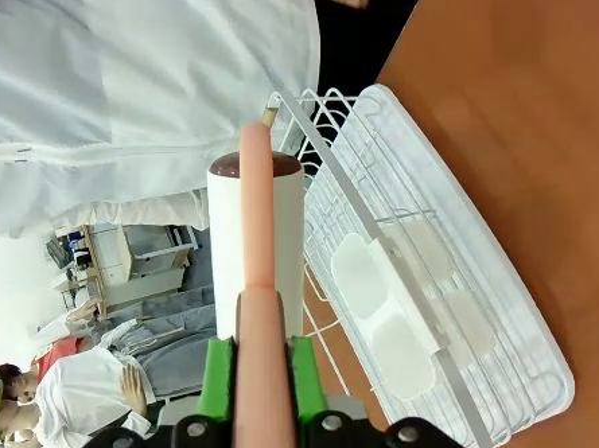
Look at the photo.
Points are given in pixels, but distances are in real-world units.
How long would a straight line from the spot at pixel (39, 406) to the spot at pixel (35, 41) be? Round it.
~1.51 meters
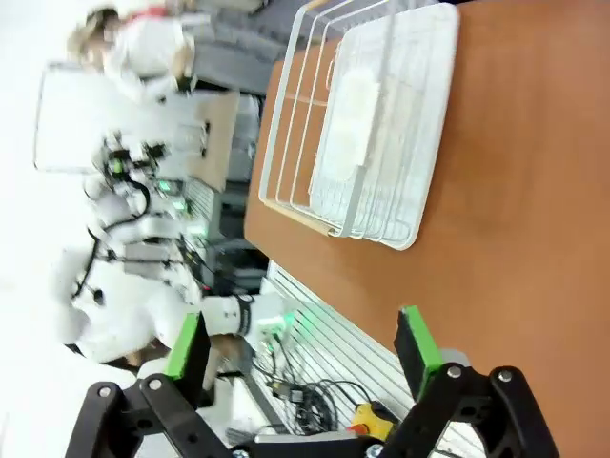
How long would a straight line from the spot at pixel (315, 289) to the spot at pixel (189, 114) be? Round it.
~2.93 meters
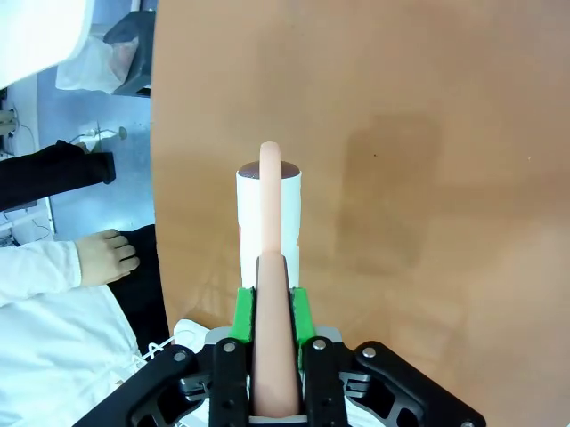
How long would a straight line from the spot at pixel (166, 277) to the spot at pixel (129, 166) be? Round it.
~1.23 meters
